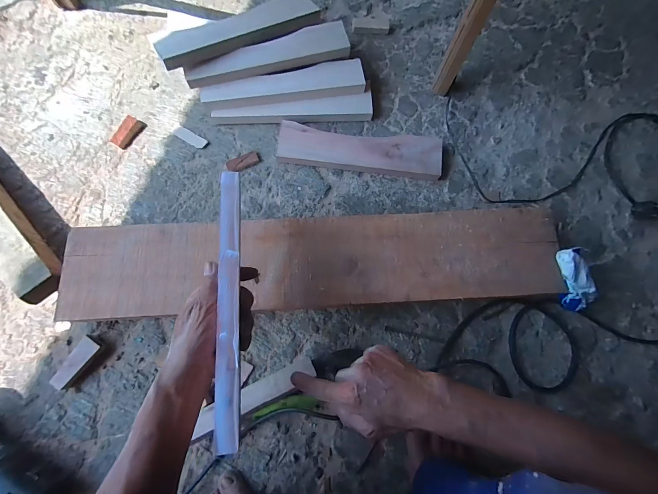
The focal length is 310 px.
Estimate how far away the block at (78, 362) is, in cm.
51.3
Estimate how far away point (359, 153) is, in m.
0.611
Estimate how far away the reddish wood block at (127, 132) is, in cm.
62.3
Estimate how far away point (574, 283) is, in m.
0.479
